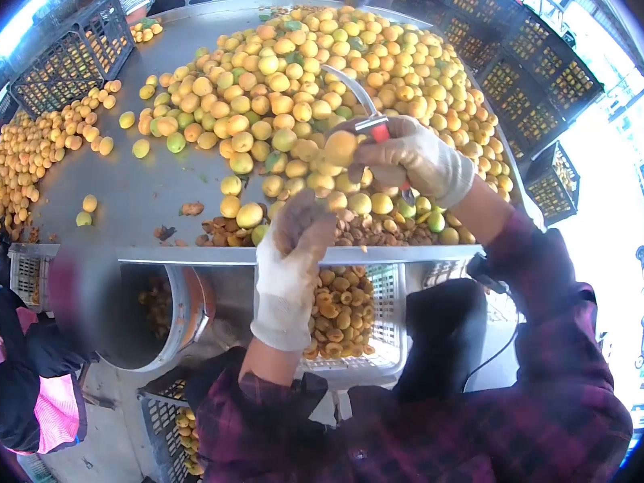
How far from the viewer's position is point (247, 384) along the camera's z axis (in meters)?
0.21

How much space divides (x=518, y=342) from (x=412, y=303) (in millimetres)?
365

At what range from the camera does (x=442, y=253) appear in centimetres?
42.3

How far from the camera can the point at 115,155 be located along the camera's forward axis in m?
0.42

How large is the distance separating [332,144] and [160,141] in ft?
1.50

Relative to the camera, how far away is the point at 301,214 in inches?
11.24

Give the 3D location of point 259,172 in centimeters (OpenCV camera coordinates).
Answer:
(-12.0, -13.2, 45.1)

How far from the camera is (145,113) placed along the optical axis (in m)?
0.41

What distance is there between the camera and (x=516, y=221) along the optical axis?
0.689 feet

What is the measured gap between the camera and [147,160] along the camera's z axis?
0.43 metres

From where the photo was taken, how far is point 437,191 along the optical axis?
250 millimetres

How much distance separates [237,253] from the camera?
1.162 ft

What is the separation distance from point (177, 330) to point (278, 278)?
0.33 m

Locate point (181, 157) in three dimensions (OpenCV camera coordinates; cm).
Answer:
(-30.0, -18.0, 44.3)

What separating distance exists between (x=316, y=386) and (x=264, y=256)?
16.2 centimetres

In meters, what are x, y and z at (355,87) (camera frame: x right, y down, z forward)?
(0.033, -0.152, 0.207)

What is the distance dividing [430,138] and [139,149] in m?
0.55
